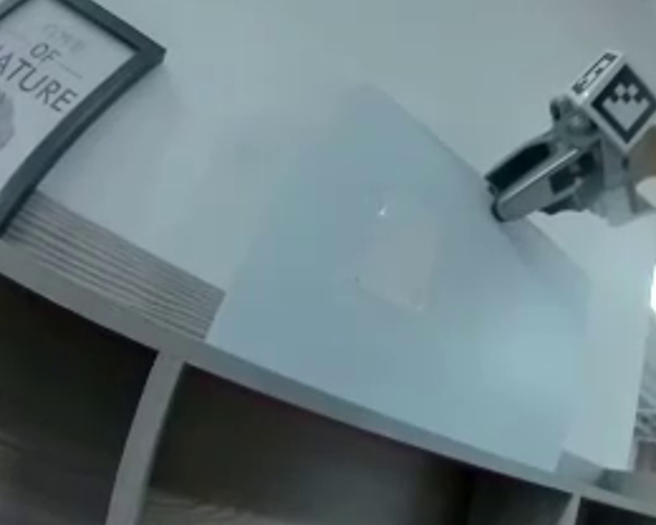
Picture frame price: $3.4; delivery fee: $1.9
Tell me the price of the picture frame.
The picture frame's price is $3.4.

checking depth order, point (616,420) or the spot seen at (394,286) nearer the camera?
The spot seen at (394,286)

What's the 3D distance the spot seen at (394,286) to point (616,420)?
0.496 metres

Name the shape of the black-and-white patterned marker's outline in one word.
Square

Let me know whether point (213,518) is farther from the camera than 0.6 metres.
Nope

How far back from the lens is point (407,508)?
0.322 metres

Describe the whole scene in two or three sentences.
A tilted view shows a pale surface with a light blue, smooth sheet-like item lying on it, and dark open compartments below its front edge. A framed print with lettering is at the upper left, next to a grey striped area. At the upper right is a metallic gripper-like device with a black-and-white patterned marker.

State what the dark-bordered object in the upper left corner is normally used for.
Displaying a picture or print

